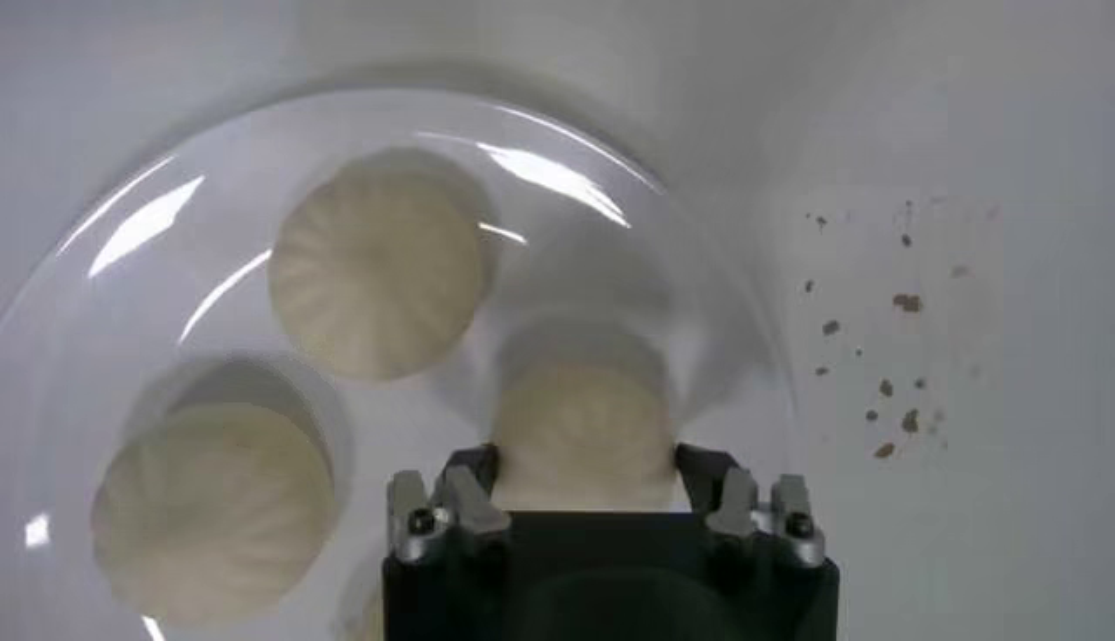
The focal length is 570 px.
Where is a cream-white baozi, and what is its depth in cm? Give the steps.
Position in the image: (215, 495)
Opposite edges: (164, 423), (261, 607)
Size in pixels = sqrt((261 - 164)^2 + (607 - 423)^2) = 208 px
Physical size: about 7.4 cm
Distance from the camera = focal length * physical size / size in pixels = 570 * 7.4 / 208 = 20.3 cm
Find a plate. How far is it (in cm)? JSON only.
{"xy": [141, 333], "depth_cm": 21.2}
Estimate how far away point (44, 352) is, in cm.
20.2
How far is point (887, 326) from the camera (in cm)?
26.3
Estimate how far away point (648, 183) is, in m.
0.224
